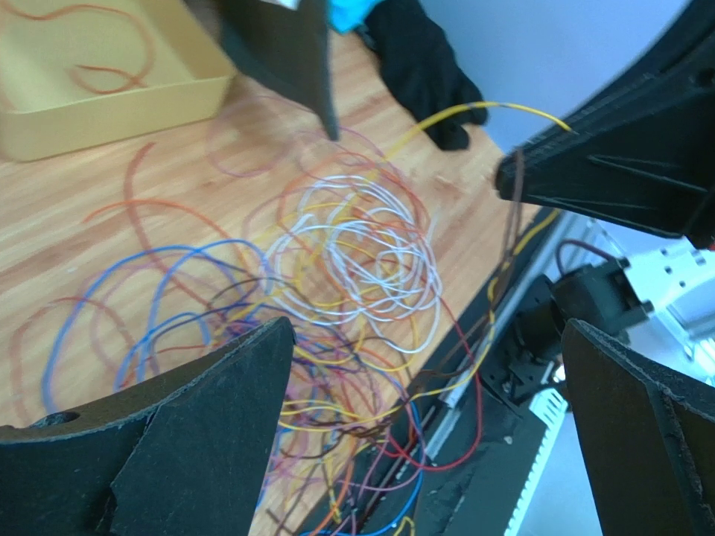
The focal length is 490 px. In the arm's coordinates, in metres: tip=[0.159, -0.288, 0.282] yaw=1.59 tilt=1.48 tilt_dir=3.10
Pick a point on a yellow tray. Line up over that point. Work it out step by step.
Yellow tray: pixel (46, 117)
Going straight down, the gripper lands at: (226, 478)
Gap right in the image: about -0.183 m
Gap up in the image: about 0.205 m
Image right, in the arm's axes = (cos(yaw), sin(yaw)) = (cos(1.59), sin(1.59)) = (-0.019, 1.000)
Image up, in the arm's axes = (-sin(yaw), cos(yaw)) = (-1.000, -0.019)
Move = gap right * image right + gap up * image up = -0.183 * (-0.019, 1.000) + 0.205 * (-1.000, -0.019) = (-0.202, -0.187) m
Goal = tip + move = (0.159, -0.288) + (-0.202, -0.187) = (-0.043, -0.475) m
Distance to move = sqrt((-0.202)^2 + (-0.187)^2) = 0.275 m
Lined up before the move (within 0.02 m)? 0.275 >= 0.02, so no
